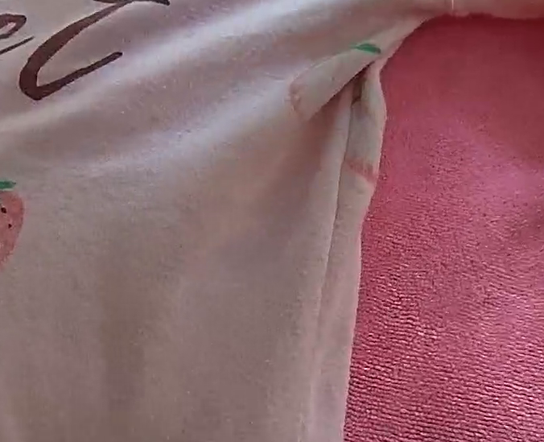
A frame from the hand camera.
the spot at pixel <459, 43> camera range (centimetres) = 19.8
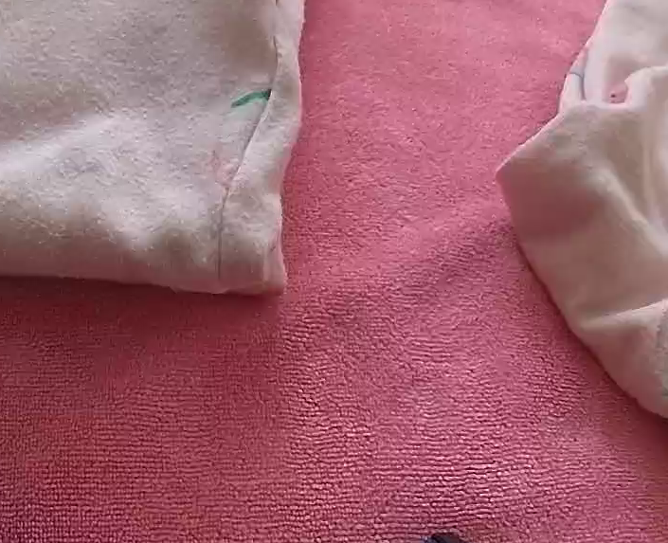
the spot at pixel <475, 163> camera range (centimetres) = 21.4
